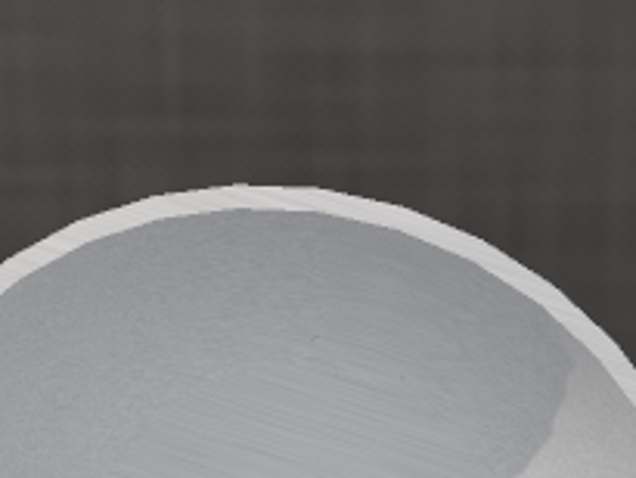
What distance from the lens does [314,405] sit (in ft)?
0.57

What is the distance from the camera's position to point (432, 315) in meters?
0.16

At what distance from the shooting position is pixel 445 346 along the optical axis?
0.534ft

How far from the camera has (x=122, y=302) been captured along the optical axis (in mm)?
164

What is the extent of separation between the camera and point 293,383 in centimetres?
17.4

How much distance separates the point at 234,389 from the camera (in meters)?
0.17

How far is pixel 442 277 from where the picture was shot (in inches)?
5.96

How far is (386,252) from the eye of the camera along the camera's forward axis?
0.15 meters

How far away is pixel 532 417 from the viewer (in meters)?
0.16
